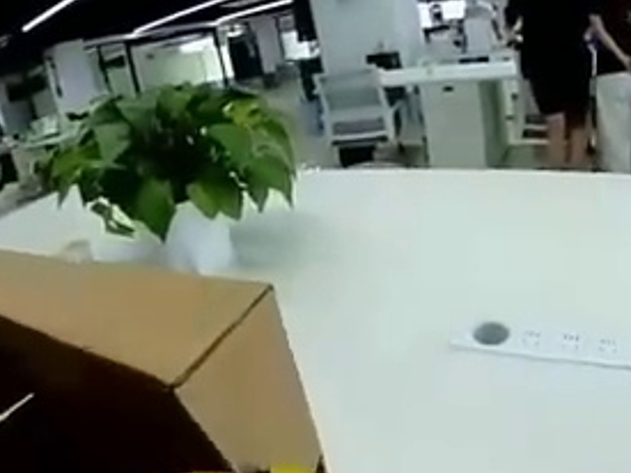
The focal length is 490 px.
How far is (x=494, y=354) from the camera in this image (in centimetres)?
45.0

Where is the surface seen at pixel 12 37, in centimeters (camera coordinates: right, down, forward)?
(-381.5, -261.9, 498.8)

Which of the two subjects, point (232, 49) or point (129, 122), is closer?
point (129, 122)

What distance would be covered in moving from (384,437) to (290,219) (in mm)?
580

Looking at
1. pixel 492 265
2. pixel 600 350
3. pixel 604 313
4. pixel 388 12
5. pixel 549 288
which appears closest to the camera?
pixel 600 350

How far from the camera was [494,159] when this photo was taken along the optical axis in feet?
10.361

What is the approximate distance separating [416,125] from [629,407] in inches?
130.97

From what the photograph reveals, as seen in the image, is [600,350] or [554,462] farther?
[600,350]

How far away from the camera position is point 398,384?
0.439m

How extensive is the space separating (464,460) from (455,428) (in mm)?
37

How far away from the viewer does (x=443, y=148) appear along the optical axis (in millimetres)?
3123

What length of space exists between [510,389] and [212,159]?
47.1 cm

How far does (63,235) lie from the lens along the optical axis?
3.637 feet

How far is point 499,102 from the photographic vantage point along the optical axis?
10.407 feet

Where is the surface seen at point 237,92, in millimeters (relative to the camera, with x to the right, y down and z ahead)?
(-109, -208, 676)

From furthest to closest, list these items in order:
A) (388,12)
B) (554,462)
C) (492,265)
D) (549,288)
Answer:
(388,12) → (492,265) → (549,288) → (554,462)

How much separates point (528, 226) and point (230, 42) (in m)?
5.576

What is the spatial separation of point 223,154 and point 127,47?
5.703 meters

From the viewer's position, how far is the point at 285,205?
1.003 meters

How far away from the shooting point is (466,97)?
295.3 cm

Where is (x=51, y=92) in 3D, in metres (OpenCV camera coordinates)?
(-3.375, -1.902, 5.443)

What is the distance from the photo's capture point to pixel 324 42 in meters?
5.435

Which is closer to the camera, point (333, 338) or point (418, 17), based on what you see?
point (333, 338)
